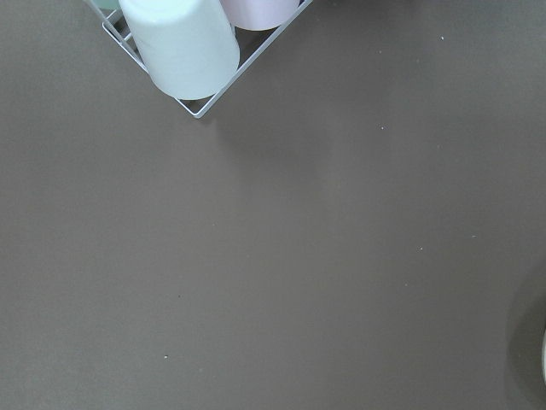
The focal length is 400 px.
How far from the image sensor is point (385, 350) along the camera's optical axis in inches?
15.75

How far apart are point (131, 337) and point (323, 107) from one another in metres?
0.302

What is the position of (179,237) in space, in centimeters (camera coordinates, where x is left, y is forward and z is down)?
(9.4, 39.9, 3.1)

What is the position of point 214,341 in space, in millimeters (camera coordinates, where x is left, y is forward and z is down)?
(59, 399, 134)

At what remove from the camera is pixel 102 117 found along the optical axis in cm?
40.0

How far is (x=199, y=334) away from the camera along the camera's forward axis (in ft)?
1.308

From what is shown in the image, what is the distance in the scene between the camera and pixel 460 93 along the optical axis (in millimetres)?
404

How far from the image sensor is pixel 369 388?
1.311ft

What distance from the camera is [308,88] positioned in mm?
402

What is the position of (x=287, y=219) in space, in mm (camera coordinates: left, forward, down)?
(-14, 401, 12)

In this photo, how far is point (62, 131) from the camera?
1.311 ft

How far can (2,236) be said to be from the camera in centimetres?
39.8

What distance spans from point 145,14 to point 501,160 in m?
0.356

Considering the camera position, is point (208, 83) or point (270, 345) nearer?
point (208, 83)

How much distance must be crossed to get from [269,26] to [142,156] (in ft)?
0.591

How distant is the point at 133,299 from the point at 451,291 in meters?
0.321

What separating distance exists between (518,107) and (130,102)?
0.394 metres

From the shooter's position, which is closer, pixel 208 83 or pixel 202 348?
pixel 208 83

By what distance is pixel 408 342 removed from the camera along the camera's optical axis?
0.400 meters

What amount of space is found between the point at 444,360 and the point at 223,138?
316 millimetres

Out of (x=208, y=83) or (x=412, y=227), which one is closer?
(x=208, y=83)
